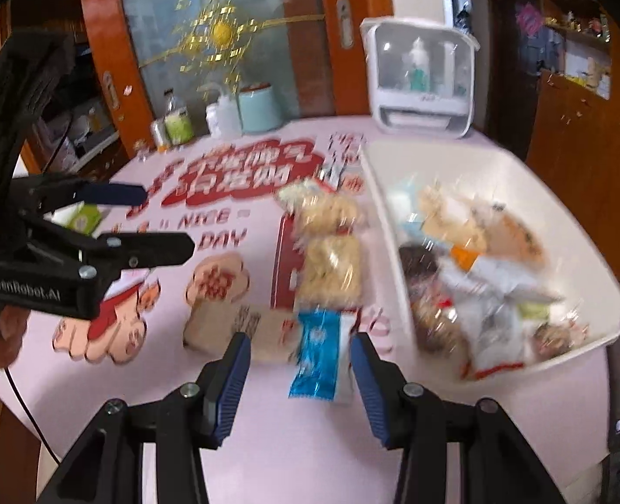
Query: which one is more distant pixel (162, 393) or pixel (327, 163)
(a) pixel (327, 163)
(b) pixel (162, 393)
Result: (a)
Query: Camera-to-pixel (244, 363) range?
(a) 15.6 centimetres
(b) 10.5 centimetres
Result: (b)
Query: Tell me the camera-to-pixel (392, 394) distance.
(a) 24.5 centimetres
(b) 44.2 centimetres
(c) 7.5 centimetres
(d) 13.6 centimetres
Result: (c)
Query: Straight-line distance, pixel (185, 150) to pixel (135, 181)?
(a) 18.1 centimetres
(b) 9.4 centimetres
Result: (a)
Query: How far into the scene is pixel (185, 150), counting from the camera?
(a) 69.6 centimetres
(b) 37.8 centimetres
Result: (a)
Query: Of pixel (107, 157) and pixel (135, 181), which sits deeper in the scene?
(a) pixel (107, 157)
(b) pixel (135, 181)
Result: (a)
